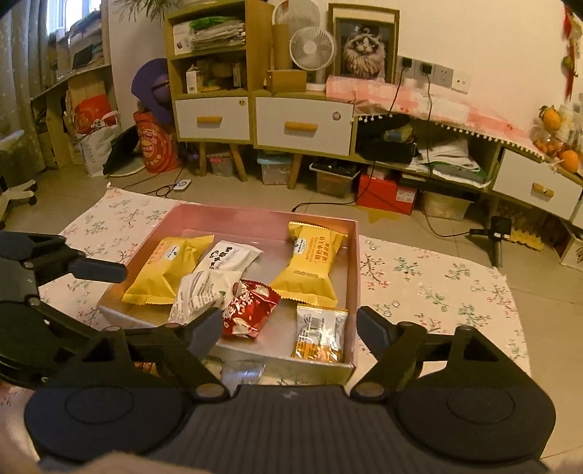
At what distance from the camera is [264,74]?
917 mm

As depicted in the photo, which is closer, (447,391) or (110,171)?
(447,391)

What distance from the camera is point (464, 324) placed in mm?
267

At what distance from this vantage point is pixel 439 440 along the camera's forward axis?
0.036m

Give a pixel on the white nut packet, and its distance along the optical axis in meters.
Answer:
[200, 292], 0.237 meters

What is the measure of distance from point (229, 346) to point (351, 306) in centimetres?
12.3

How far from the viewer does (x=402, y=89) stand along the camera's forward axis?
2.620ft

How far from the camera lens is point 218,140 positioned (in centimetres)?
107.4

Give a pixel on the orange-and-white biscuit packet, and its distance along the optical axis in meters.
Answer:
(320, 337), 0.240 meters

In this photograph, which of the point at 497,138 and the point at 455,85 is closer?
the point at 497,138

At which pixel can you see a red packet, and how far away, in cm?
(251, 306), 25.1 cm

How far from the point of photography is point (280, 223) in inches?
14.23

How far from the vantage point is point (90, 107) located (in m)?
1.110

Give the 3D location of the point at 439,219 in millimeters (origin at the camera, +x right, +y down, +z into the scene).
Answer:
(615, -119, 984)

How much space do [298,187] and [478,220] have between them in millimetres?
817

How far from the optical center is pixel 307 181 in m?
1.164

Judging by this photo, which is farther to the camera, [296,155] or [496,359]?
[296,155]

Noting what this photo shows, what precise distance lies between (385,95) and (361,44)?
31.8cm

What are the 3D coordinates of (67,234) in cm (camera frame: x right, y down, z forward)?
(-43.6, -2.8, 39.9)

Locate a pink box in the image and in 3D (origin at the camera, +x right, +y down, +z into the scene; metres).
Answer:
(255, 215), at (-0.046, -0.044, 0.363)

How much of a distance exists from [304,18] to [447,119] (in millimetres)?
714
